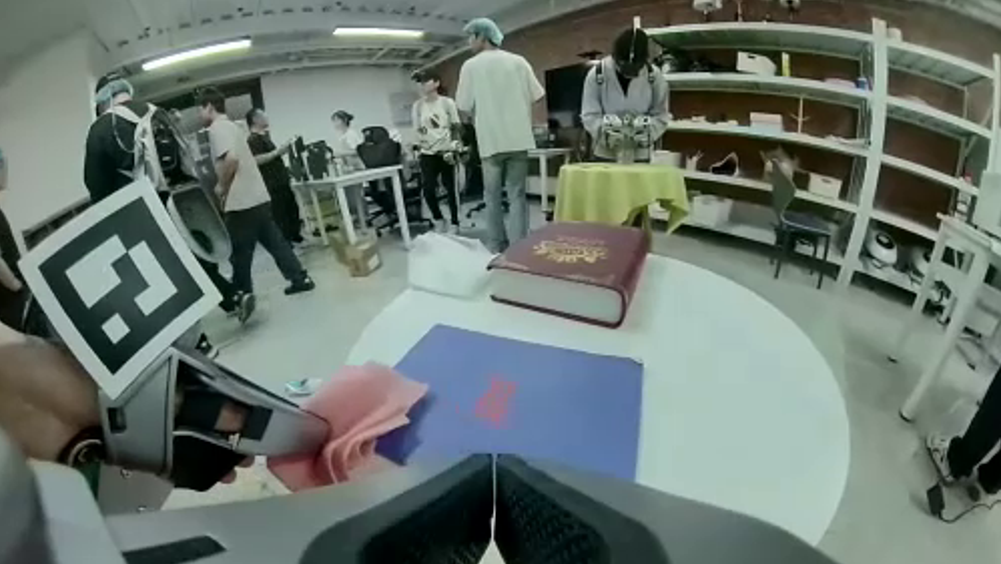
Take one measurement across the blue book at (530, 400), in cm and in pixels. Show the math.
Physical span: about 16.6 cm
Opposite edges: (428, 393), (640, 409)
Span in the image = sqrt((640 - 428)^2 + (409 - 393)^2) = 213 px
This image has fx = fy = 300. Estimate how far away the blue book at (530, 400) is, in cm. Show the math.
Depth = focal length * physical span / span in the image = 300 * 16.6 / 213 = 23.4 cm
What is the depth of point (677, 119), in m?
2.403
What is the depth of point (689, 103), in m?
2.264
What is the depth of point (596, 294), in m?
0.298
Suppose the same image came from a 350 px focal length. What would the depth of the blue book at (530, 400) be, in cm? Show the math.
Depth = focal length * physical span / span in the image = 350 * 16.6 / 213 = 27.3 cm
